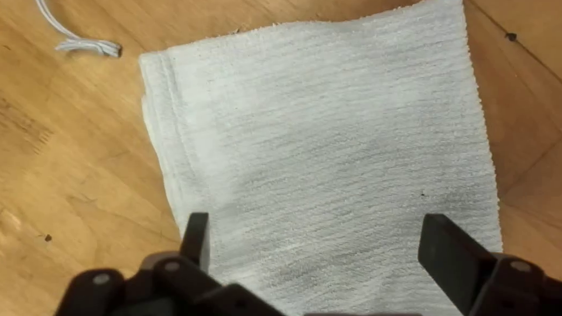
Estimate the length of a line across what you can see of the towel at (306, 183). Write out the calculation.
Actual size: about 20.8 cm
Edges: (171, 207), (491, 152)
Size in the image = sqrt((491 - 171)^2 + (207 - 152)^2) = 325 px
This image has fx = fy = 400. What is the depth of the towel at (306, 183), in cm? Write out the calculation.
Distance = focal length * actual size / size in the image = 400 * 20.8 / 325 = 25.6 cm
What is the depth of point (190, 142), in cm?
25.9
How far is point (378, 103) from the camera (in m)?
0.241
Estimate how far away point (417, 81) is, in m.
0.233
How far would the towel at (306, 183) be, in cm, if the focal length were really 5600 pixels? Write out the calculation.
Distance = focal length * actual size / size in the image = 5600 * 20.8 / 325 = 358.4 cm
